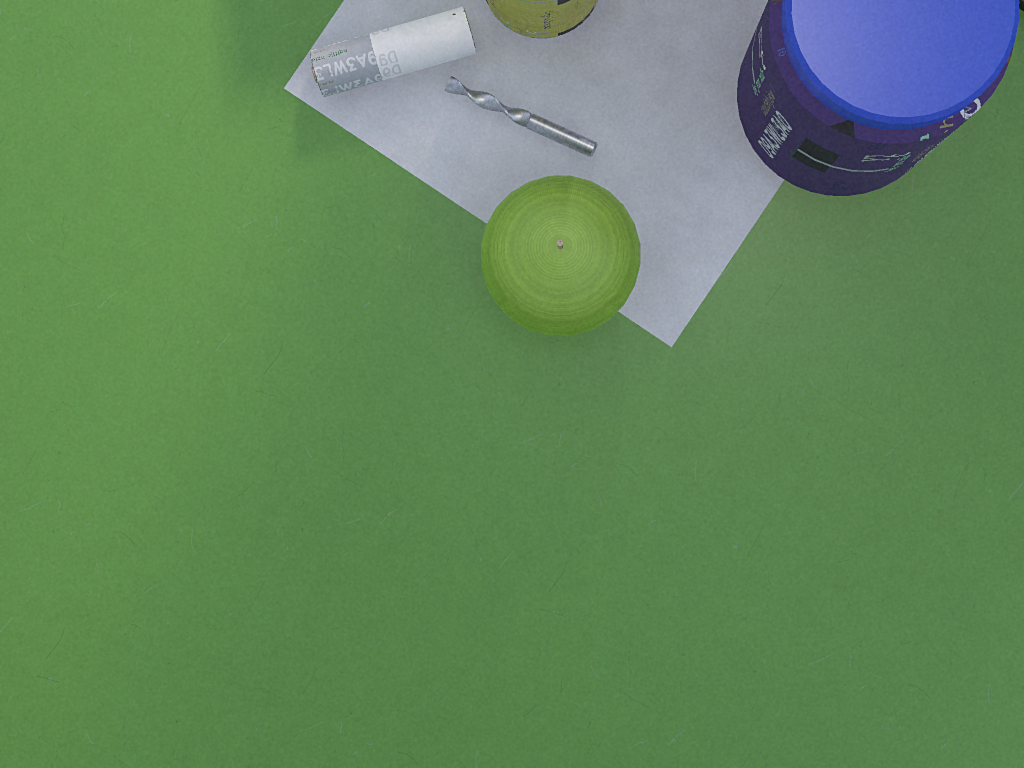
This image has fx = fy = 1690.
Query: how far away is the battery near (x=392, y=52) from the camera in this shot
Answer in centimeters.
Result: 72.8cm
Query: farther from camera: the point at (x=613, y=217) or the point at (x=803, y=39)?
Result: The point at (x=613, y=217)
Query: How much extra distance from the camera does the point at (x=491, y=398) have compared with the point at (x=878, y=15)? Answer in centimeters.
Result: 14.3cm
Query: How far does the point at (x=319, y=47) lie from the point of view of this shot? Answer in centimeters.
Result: 75.0cm
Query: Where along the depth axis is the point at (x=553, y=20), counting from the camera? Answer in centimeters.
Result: 71.5cm
